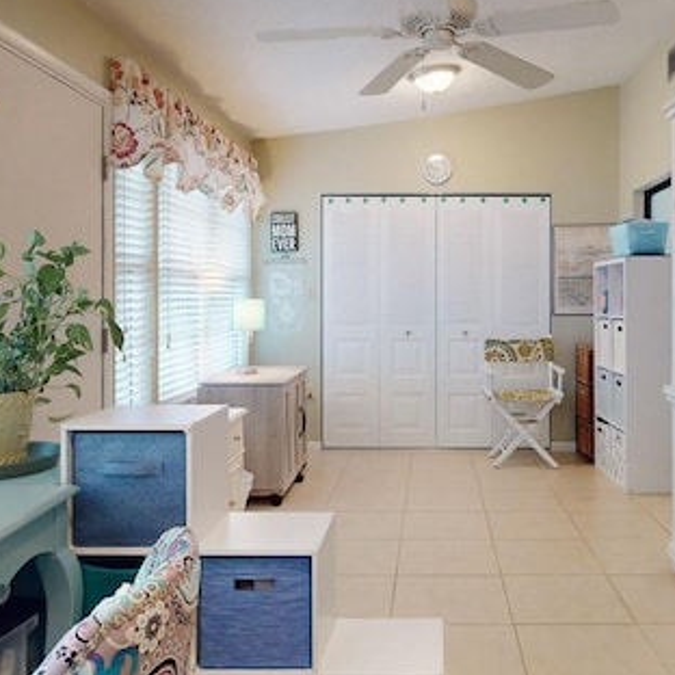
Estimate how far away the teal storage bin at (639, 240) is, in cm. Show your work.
Endpoints: (609, 236), (668, 236)
Physical size ≈ 39.0 cm
Apparent size = 668 - 609 = 59 px
Focal length ≈ 650 px
Distance from the camera = focal length * physical size / apparent size = 650 * 39.0 / 59 = 429.7 cm
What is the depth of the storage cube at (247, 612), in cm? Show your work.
Endpoints: (198, 612), (312, 612)
Physical size ≈ 28.9 cm
Apparent size = 312 - 198 = 114 px
Distance from the camera = focal length * physical size / apparent size = 650 * 28.9 / 114 = 164.8 cm
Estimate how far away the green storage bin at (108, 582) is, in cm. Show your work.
Endpoints: (80, 562), (143, 562)
Physical size ≈ 17.3 cm
Apparent size = 143 - 80 = 63 px
Distance from the camera = focal length * physical size / apparent size = 650 * 17.3 / 63 = 178.5 cm
